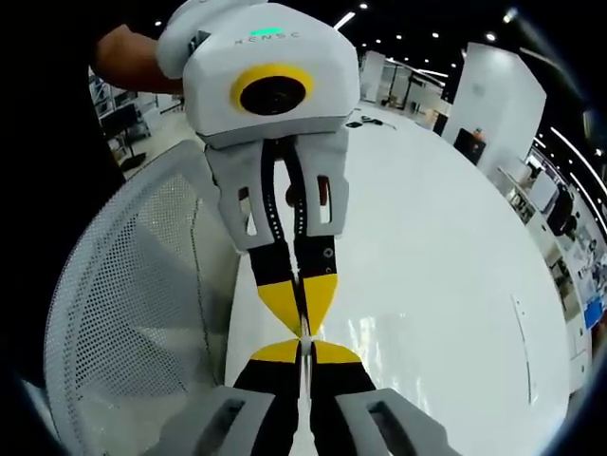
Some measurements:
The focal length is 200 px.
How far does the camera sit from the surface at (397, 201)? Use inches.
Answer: 16.0 inches
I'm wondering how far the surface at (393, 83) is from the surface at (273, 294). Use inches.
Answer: 250.5 inches
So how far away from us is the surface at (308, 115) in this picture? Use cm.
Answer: 7.1 centimeters
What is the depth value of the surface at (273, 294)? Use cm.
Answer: 11.3 centimeters
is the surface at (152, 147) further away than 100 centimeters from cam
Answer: Yes
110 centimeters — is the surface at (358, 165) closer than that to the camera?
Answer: Yes
